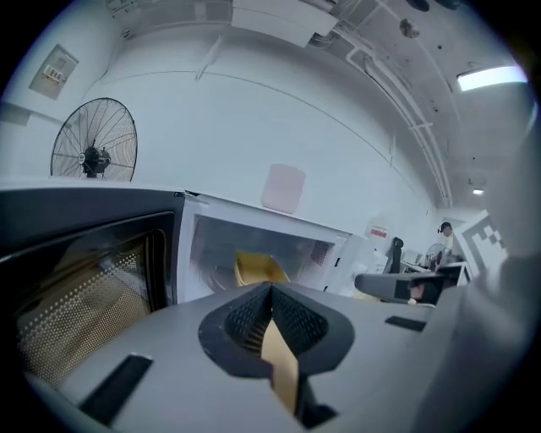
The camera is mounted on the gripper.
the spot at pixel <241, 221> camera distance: 20 cm
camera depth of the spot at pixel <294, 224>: 23 cm
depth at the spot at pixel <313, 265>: 33 cm
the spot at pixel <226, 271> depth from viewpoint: 37 cm
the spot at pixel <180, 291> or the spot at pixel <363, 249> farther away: The spot at pixel <363, 249>
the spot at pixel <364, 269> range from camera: 27 cm
